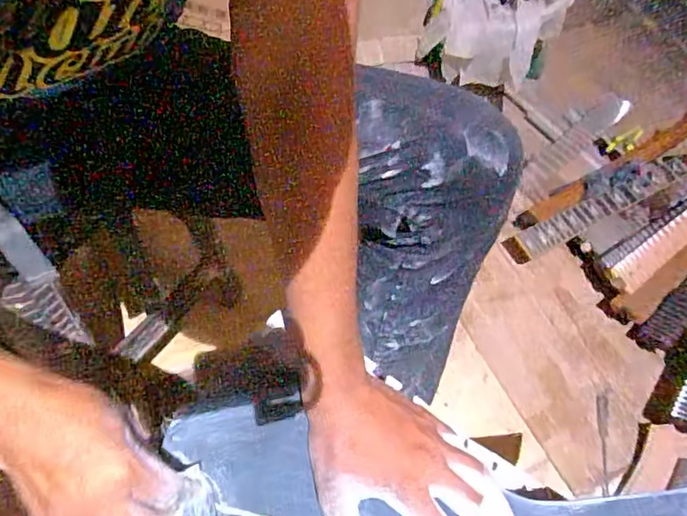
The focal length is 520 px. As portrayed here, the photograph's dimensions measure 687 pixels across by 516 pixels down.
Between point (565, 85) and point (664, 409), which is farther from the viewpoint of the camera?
point (565, 85)

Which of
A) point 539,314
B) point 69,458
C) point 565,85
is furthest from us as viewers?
point 565,85

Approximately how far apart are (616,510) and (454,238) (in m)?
0.244

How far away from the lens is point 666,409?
91.6cm

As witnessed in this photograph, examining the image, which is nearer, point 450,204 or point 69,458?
point 69,458

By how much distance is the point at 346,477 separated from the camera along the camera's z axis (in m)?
0.371

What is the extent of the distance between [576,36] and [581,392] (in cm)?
104.5

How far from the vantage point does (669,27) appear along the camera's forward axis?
136.1cm

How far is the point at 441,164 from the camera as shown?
41.3 centimetres

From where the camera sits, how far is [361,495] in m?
0.369

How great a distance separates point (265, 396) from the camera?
438mm

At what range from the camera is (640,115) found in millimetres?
1306

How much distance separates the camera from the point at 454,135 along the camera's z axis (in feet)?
1.339

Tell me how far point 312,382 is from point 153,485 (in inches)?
4.93

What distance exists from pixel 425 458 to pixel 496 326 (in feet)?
2.214

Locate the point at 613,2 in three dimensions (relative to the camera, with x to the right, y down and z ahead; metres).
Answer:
(0.740, -0.705, 1.430)

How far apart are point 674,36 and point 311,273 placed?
1445 mm

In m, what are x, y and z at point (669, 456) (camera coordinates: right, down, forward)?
(0.521, 0.318, 0.866)

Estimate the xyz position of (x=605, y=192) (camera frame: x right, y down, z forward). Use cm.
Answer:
(53.7, -13.6, 108.1)

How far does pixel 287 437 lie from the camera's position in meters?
0.419

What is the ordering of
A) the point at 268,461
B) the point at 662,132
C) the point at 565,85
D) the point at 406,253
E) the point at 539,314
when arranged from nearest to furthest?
the point at 268,461, the point at 406,253, the point at 539,314, the point at 662,132, the point at 565,85

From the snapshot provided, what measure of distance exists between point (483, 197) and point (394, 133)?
0.093 m

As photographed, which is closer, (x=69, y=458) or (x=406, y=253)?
(x=69, y=458)
